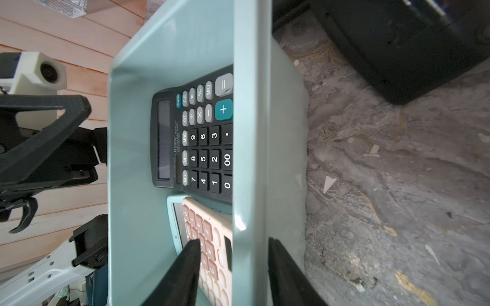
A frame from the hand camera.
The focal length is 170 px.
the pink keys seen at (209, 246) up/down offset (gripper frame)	0.064 m down
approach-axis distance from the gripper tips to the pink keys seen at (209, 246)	0.047 m
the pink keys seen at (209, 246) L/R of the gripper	left
